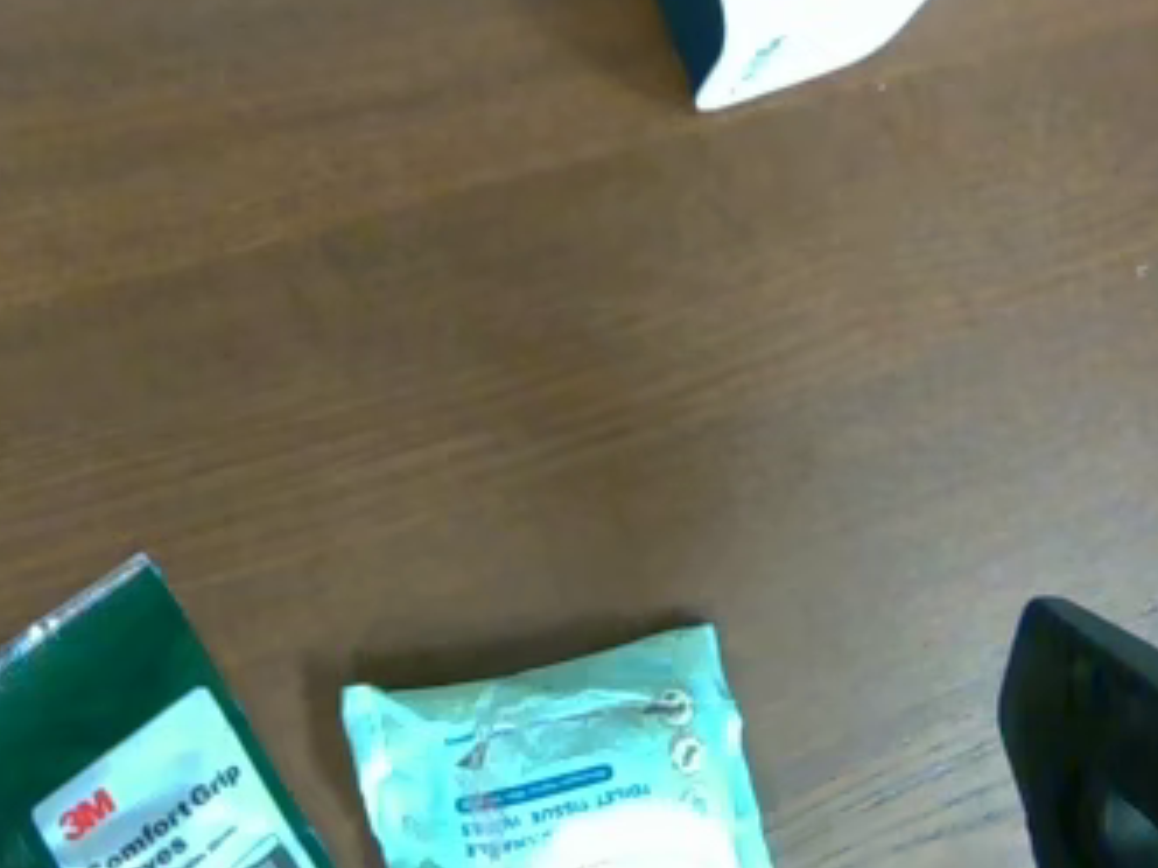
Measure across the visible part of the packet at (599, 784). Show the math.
Real span ≈ 12.0 cm
Edges: (373, 824), (741, 759)
Apparent span = √((741 - 373)² + (824 - 759)²) = 374 px
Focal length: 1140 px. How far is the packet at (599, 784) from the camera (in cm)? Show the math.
Distance = focal length × real span / apparent span = 1140 × 12.0 / 374 = 36.6 cm
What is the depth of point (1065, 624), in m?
0.087
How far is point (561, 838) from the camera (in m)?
0.334
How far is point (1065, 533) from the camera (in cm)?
42.5
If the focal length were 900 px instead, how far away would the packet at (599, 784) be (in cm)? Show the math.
Distance = focal length × real span / apparent span = 900 × 12.0 / 374 = 28.9 cm
